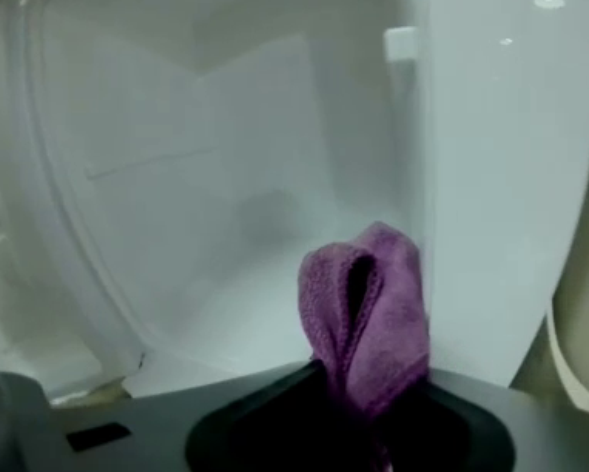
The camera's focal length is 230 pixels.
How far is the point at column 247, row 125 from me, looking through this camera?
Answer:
In camera coordinates, the point at column 247, row 125 has a depth of 22.3 cm.
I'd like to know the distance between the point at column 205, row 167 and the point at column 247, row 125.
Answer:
The direct distance between the point at column 205, row 167 and the point at column 247, row 125 works out to 6.8 cm.
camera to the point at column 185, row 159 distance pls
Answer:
The distance between the camera and the point at column 185, row 159 comes out to 25.8 cm.
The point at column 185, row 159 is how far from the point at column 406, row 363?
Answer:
The real-world distance between the point at column 406, row 363 and the point at column 185, row 159 is approximately 28.1 cm.
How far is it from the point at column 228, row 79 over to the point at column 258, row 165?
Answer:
The point at column 228, row 79 and the point at column 258, row 165 sit about 9.1 cm from each other.
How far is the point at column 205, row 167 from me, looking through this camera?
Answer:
The estimated depth of the point at column 205, row 167 from the camera is 25.6 cm.
